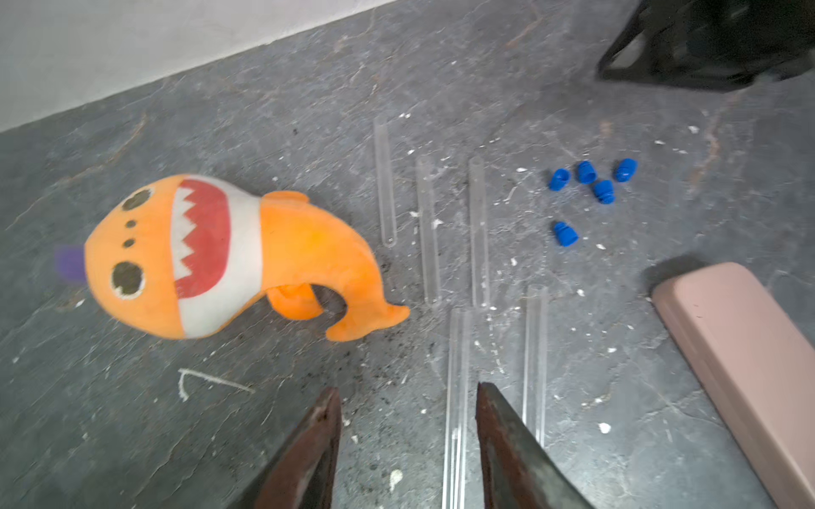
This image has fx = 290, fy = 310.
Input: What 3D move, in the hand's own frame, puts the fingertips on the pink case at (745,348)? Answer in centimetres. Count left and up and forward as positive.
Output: (-24.7, -7.1, 9.0)
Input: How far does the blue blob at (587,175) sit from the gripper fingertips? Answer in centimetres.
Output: 29.5
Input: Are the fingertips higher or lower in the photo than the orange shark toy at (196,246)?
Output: Lower
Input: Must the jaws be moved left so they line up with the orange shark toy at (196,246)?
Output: Yes
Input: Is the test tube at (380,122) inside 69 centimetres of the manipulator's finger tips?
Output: Yes
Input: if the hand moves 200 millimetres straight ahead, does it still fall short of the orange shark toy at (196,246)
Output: No
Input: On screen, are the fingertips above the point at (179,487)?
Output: Yes
